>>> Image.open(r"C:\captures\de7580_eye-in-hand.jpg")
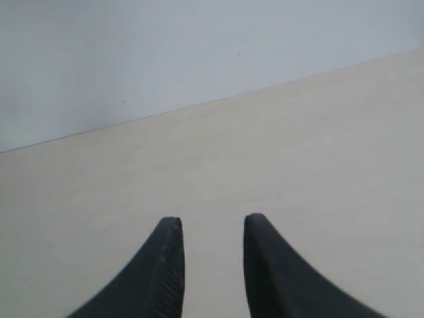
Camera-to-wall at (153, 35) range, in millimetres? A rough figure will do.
~567 millimeters.
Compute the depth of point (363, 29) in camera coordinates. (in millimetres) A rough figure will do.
~621 millimeters.
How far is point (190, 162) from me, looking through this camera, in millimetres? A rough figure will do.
~586 millimeters.
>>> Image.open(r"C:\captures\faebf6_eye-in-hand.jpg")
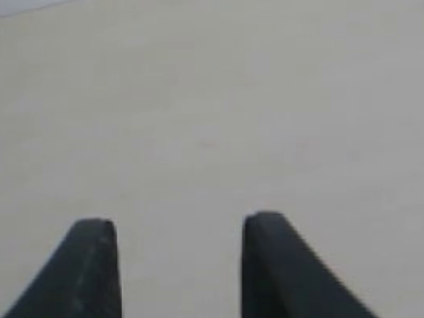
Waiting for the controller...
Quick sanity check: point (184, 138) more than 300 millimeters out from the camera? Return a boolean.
True
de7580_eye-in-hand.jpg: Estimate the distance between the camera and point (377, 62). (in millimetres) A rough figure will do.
~679 millimeters.
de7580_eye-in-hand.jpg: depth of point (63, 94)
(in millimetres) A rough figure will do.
~618 millimeters.
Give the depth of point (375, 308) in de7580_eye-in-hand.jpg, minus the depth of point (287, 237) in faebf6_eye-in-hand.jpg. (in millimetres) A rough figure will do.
280 millimeters.
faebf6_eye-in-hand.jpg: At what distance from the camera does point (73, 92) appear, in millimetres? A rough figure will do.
~596 millimeters.
